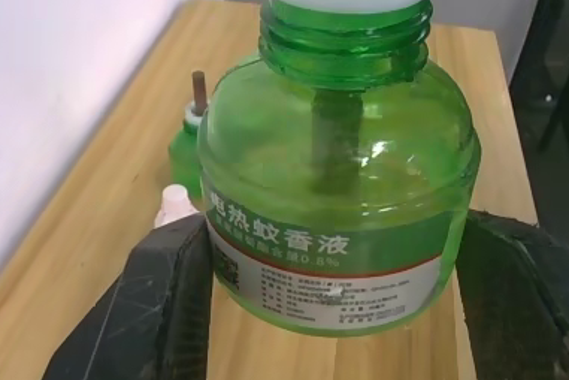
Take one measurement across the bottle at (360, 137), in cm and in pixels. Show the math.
Physical size ≈ 4.1 cm
Opposite edges: (199, 137), (475, 137)
Size in pixels = 475 − 199 = 276 px
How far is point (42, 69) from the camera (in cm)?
33.3
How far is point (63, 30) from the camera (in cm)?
35.0
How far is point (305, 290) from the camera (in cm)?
8.3
